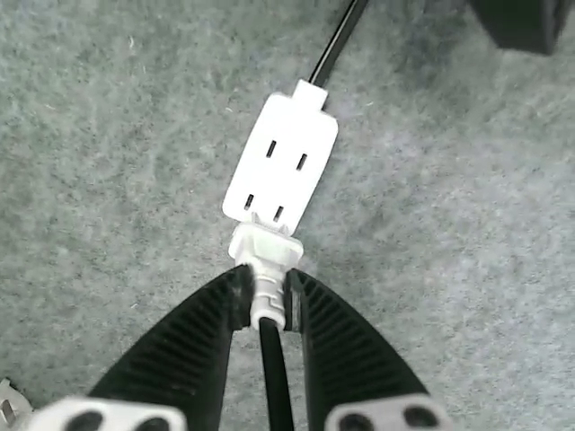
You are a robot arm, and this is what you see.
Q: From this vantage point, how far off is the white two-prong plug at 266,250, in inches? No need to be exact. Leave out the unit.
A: 6
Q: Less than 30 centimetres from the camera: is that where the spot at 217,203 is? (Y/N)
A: Y
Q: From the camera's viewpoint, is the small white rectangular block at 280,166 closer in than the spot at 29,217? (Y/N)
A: Y
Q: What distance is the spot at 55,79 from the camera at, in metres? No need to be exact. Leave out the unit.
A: 0.15
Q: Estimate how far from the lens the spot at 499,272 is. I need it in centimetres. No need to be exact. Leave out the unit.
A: 19
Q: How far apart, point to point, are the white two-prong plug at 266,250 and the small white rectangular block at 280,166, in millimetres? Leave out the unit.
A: 31
